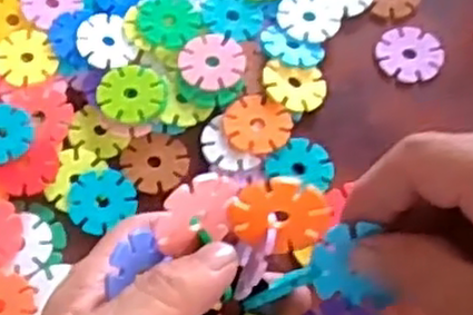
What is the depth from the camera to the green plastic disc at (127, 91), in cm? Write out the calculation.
Edges: (95, 94), (168, 94)
Real size across the line of sight ≈ 3.5 cm
Size in the image = 168 − 95 = 73 px
Focal length ≈ 800 px
Depth = focal length × real size / size in the image = 800 × 3.5 / 73 = 38.4 cm
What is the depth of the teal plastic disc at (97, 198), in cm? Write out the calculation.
Edges: (66, 201), (137, 201)
Real size across the line of sight ≈ 3.3 cm
Size in the image = 137 − 66 = 71 px
Depth = focal length × real size / size in the image = 800 × 3.3 / 71 = 37.2 cm
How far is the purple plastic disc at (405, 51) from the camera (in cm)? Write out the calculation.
Edges: (373, 54), (445, 54)
Real size across the line of sight ≈ 3.6 cm
Size in the image = 445 − 373 = 72 px
Depth = focal length × real size / size in the image = 800 × 3.6 / 72 = 40.0 cm
